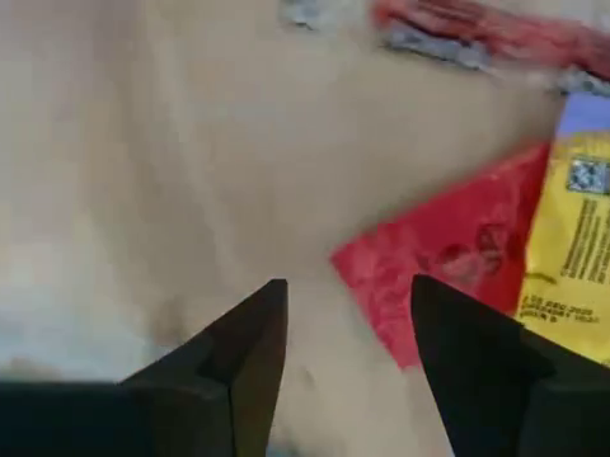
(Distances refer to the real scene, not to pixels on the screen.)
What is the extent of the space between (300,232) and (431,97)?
0.051 meters

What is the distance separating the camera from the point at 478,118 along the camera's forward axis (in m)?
0.108

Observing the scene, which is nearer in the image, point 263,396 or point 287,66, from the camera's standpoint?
point 263,396

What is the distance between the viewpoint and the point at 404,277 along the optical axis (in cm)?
11.8

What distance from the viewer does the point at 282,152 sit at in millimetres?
115

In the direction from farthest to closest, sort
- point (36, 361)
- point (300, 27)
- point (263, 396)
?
point (36, 361)
point (300, 27)
point (263, 396)

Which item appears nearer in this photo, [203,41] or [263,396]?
[263,396]

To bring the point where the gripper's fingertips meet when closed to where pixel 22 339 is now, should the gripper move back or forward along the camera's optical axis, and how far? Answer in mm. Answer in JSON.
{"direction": "forward", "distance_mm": 25}

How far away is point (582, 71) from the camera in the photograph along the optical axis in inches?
4.06

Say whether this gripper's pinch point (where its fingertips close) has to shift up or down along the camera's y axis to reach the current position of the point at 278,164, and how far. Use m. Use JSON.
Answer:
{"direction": "up", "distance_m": 0.036}

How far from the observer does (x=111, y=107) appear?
0.386 ft

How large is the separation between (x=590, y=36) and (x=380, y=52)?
2.07 inches

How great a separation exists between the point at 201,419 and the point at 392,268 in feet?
0.266

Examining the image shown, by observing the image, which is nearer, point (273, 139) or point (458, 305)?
point (458, 305)

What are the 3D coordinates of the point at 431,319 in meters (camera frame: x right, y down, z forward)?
(0.028, 0.020, 0.090)

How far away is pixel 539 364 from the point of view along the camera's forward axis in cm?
6.1

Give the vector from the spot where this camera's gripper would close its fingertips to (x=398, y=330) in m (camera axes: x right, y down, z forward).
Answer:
(0.014, 0.012, 0.013)

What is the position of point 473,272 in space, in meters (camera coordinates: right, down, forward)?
(0.047, 0.012, 0.114)

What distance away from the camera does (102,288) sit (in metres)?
0.128

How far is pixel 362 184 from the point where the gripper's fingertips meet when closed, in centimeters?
3.1

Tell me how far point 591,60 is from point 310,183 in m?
0.079

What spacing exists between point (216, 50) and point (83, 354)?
4.01 inches

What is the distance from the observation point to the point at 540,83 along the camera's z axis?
104mm

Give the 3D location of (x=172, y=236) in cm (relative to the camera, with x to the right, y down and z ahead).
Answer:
(-3.9, 0.2, 12.3)

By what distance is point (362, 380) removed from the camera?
124 millimetres

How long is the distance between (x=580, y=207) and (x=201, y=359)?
0.097m

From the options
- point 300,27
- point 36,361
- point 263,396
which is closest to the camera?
point 263,396
